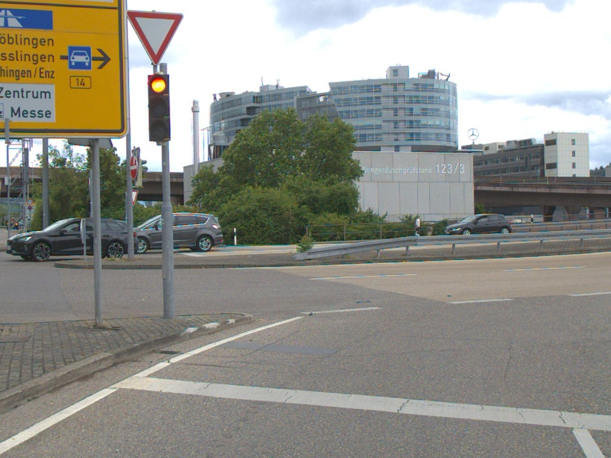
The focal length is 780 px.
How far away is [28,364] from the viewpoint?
720 cm

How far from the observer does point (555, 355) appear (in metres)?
8.83

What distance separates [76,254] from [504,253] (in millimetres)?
15071

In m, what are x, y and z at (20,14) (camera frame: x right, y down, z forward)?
(-3.61, -2.60, 9.65)

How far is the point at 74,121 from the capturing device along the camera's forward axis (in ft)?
32.4

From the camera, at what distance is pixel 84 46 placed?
9.97 m

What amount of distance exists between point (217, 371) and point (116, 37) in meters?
4.76

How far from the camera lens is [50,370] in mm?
6927

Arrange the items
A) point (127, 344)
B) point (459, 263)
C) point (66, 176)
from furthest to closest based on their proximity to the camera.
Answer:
point (66, 176), point (459, 263), point (127, 344)

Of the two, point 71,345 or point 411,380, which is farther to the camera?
point 71,345

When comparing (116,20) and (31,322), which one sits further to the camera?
(31,322)

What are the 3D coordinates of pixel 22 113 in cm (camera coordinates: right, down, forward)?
(-358, -140, 969)

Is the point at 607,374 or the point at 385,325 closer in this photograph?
the point at 607,374

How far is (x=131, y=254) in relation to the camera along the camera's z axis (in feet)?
85.7

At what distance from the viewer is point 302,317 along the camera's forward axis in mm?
12295

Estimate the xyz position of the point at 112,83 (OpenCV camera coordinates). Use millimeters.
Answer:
(-2531, -1813, 10084)

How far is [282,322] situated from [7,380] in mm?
5562

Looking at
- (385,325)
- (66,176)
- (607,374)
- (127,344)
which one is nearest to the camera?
(607,374)

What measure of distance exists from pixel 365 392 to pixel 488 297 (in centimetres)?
867

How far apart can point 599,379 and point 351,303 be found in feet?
22.7

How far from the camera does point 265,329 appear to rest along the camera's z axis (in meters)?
10.8

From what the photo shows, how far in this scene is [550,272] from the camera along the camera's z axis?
21.4 m

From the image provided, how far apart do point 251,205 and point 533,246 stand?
76.4 feet
